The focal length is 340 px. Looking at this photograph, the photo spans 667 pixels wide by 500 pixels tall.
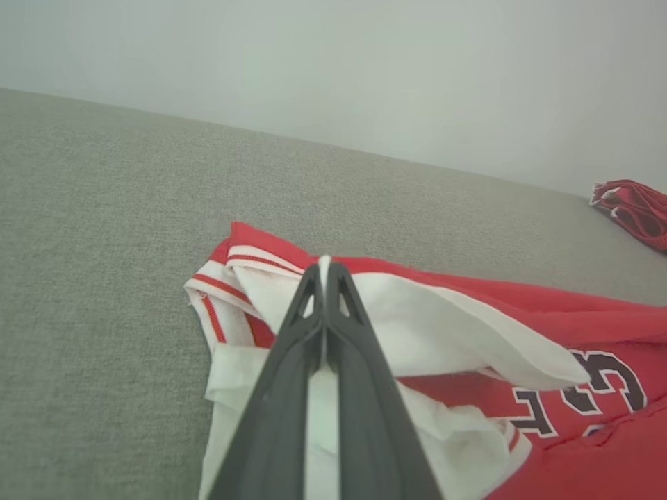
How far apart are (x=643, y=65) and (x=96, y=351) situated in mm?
898

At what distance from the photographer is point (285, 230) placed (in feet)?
0.773

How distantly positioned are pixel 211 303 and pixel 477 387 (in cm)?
15.4

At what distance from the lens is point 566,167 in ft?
2.396

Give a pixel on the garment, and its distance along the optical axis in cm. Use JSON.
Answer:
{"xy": [570, 416], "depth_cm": 19.7}

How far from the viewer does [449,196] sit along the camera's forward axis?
37.7 cm

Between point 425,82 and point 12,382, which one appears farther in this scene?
point 425,82

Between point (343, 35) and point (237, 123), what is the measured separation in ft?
0.655

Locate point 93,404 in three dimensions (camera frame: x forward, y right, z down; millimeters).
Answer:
(128, -98, 63)

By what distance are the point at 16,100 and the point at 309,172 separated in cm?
27.1

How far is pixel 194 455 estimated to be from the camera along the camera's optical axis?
128 mm

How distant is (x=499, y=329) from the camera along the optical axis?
13.8 centimetres

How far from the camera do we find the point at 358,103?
0.549 meters

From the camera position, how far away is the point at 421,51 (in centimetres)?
51.8

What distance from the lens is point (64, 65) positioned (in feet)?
1.389

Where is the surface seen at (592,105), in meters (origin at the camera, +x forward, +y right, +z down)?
(0.643, 0.487, -0.272)

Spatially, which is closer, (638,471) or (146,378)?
(146,378)

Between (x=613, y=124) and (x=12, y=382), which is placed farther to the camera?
(x=613, y=124)
